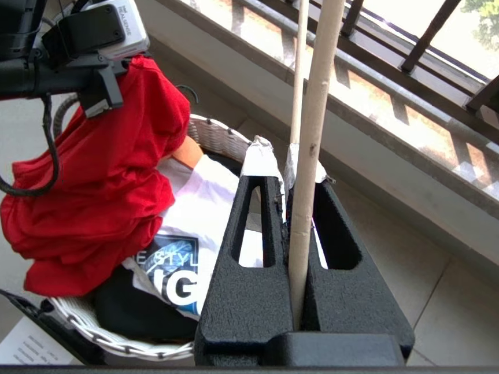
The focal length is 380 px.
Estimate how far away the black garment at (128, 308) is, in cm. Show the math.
Real span ≈ 12.4 cm
Edges: (99, 286), (172, 342)
Apparent span = √((172 − 99)² + (342 − 286)²) = 92 px
Depth = focal length × real span / apparent span = 380 × 12.4 / 92 = 51.2 cm
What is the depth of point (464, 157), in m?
0.662
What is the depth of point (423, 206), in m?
0.796
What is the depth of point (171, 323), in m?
0.491
